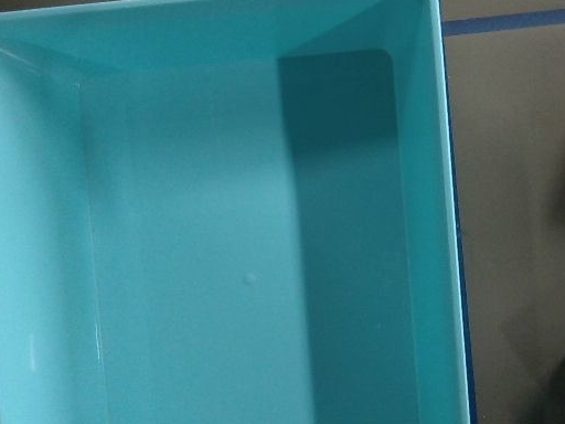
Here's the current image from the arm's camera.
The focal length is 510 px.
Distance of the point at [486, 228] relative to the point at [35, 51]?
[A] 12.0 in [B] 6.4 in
A

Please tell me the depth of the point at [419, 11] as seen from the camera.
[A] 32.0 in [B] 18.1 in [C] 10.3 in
C

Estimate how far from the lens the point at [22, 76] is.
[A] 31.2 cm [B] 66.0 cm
A

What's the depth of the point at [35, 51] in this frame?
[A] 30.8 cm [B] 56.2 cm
A

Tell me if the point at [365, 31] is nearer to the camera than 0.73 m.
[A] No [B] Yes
B

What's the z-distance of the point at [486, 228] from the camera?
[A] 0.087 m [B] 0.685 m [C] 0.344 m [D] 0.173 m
C

